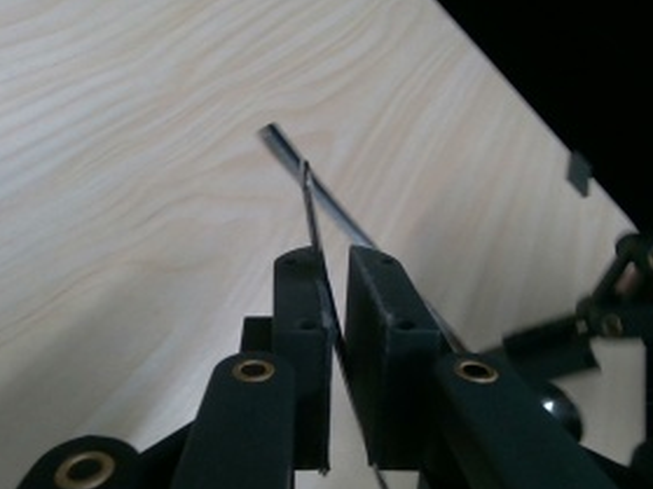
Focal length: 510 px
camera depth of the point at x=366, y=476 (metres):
0.17
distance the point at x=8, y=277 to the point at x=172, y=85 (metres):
0.10
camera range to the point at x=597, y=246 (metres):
0.36
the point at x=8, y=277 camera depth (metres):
0.13
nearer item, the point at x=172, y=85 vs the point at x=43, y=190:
point at x=43, y=190
